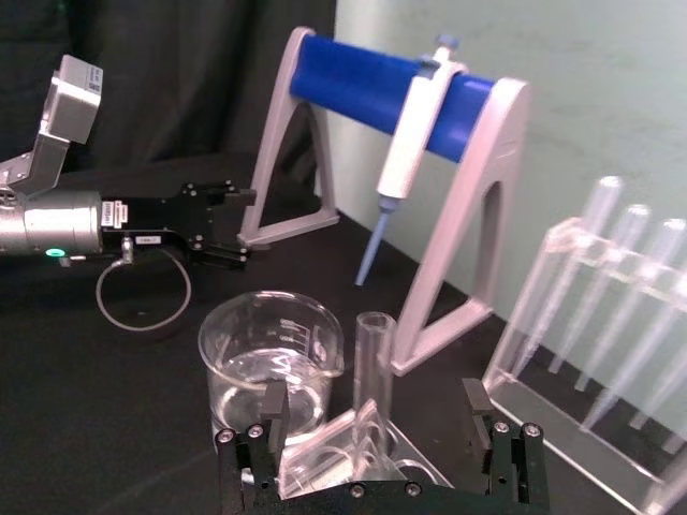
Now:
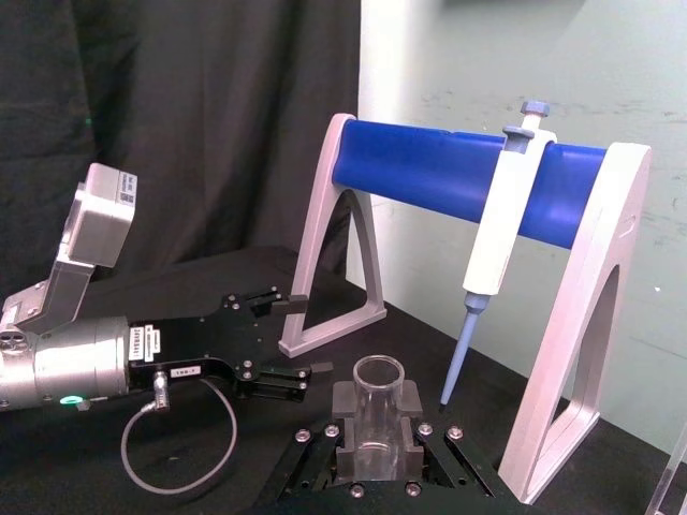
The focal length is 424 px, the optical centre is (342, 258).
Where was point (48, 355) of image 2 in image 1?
[35, 214]
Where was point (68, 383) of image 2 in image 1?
[52, 238]
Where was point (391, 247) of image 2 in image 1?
[360, 164]
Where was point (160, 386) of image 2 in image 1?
[127, 248]
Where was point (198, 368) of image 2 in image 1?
[158, 238]
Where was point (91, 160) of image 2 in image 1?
[64, 51]
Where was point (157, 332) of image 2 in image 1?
[125, 206]
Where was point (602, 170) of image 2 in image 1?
[487, 100]
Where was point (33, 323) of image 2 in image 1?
[22, 185]
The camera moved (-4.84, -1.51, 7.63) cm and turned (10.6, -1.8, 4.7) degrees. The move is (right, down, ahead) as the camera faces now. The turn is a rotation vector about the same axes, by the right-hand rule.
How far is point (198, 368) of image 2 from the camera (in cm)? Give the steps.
Match in image 1: (158, 238)
Lens distortion: small
Without the rotation = (158, 238) rotated by (-10.6, 1.8, -4.7) degrees = (174, 331)
Shift in y = 331 − 368 = -37 px
Pixels from centre = 331 − 258 = 73 px
Depth = (focal length × move down − pixels from centre × move ahead) / shift = (424 × (-1.51) − 73 × 7.63) / (-37) = (-640.24 − 556.99) / (-37) = -1197.23 / (-37) = 32.4 cm
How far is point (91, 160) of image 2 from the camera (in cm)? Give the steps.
Match in image 1: (64, 51)
Lens distortion: small
Without the rotation = (64, 51) rotated by (-10.6, 1.8, -4.7) degrees = (88, 164)
Shift in y = 164 − 160 = 4 px, too small to triangulate
Depth ≈ 65.3 cm
